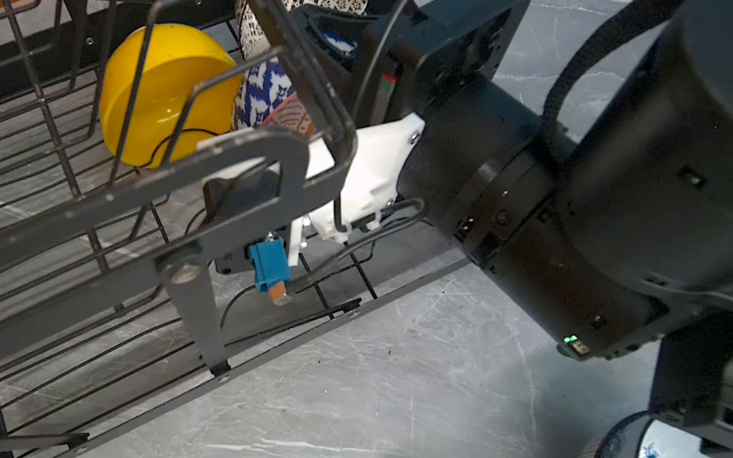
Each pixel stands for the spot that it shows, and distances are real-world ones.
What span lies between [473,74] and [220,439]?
26.8 cm

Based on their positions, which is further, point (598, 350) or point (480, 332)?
point (480, 332)

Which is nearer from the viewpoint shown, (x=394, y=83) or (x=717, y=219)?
(x=717, y=219)

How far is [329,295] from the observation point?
356mm

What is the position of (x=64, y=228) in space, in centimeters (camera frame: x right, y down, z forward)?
(-5.2, -0.1, 6.8)

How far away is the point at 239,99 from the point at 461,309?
0.780 ft

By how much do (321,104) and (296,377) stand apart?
0.252m

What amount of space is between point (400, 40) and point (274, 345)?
0.757 feet

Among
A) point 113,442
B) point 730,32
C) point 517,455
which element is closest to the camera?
point 730,32

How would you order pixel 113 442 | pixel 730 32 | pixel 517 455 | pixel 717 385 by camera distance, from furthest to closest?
pixel 517 455
pixel 113 442
pixel 717 385
pixel 730 32

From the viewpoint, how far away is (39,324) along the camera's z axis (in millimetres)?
90

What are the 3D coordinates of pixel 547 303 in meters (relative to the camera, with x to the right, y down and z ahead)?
(0.066, 0.028, 0.188)

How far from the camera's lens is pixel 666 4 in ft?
0.454

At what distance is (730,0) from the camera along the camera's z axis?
11.8cm

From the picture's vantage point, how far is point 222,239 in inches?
4.30

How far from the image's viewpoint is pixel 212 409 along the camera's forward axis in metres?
0.306

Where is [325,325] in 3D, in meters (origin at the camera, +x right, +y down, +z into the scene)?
(-0.034, 0.072, 0.349)

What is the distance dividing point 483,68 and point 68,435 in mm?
273

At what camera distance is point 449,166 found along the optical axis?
195 millimetres

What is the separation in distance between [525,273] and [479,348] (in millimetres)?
204

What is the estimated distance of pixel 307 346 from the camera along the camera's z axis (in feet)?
1.123

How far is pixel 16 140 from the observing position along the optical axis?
0.331 meters

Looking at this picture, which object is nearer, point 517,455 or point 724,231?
point 724,231
